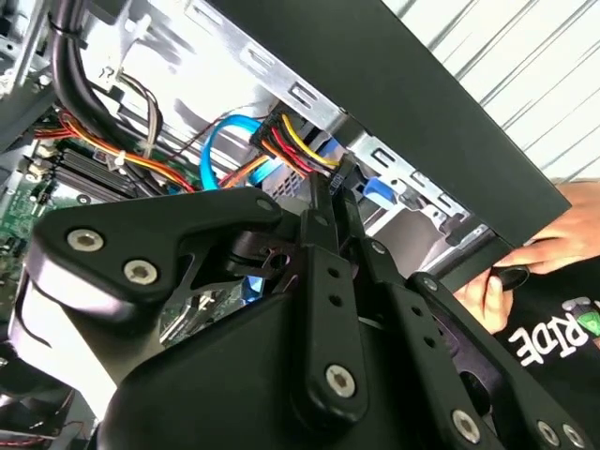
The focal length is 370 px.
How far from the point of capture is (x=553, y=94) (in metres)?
0.338

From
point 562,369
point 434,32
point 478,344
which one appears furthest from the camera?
point 562,369

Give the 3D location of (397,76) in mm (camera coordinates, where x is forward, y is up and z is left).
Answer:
(140, 56, -38)

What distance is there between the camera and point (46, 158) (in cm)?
28.9

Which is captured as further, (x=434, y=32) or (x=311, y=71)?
(x=434, y=32)

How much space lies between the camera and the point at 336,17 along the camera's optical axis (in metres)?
0.126

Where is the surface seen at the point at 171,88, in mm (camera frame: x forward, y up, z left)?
(300, 109, 104)

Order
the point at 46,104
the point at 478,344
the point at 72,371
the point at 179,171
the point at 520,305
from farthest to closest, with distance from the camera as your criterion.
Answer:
1. the point at 520,305
2. the point at 179,171
3. the point at 46,104
4. the point at 478,344
5. the point at 72,371

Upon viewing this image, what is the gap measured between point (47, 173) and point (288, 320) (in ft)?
0.999

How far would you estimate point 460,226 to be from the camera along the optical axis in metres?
0.199

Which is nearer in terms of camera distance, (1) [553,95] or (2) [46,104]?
(2) [46,104]

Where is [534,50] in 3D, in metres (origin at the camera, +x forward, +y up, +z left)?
(0.312, 0.147, -0.201)

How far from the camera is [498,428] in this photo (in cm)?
8.6

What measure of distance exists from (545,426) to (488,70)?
0.320m

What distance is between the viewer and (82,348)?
0.220 ft

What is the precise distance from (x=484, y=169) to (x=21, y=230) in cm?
39.4

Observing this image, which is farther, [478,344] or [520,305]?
[520,305]

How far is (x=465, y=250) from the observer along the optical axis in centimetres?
21.0

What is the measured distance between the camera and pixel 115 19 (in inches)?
4.68

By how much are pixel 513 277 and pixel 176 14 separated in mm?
437

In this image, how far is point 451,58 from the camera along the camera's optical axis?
31.3 cm

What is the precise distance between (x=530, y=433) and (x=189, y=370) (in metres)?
0.070

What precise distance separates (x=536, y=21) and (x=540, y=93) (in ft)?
0.215
